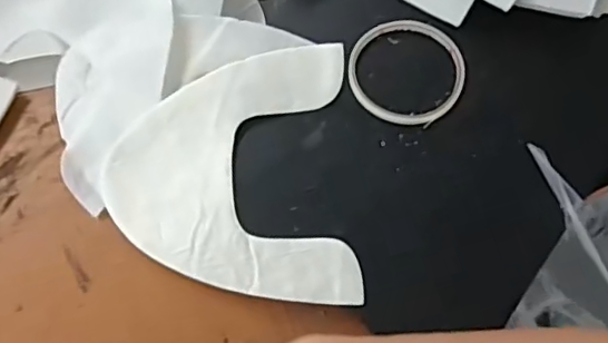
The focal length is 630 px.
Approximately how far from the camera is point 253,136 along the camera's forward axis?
0.44m

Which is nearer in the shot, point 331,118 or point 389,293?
point 389,293

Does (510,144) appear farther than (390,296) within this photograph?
Yes

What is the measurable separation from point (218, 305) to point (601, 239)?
924mm

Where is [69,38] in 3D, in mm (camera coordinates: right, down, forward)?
(-171, -97, 461)

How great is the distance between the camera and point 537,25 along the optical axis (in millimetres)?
465

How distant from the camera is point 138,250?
0.42 meters

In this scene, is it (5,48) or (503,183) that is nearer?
(503,183)

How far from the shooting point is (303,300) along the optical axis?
40.1 centimetres

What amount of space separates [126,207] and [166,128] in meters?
0.06

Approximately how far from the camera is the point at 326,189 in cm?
42.7

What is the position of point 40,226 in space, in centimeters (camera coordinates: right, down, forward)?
(-18.2, 3.8, 43.6)

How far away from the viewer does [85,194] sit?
440 mm

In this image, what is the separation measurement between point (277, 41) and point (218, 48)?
1.71 inches

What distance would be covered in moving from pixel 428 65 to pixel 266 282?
0.20m

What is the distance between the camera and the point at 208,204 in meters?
0.42

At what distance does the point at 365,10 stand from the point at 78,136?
0.758 ft

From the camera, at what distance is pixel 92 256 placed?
0.43 metres

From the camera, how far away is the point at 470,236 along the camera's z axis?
41.5cm

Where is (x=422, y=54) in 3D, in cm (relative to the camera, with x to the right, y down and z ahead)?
(8.9, -8.8, 47.1)

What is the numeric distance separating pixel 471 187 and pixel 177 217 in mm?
200
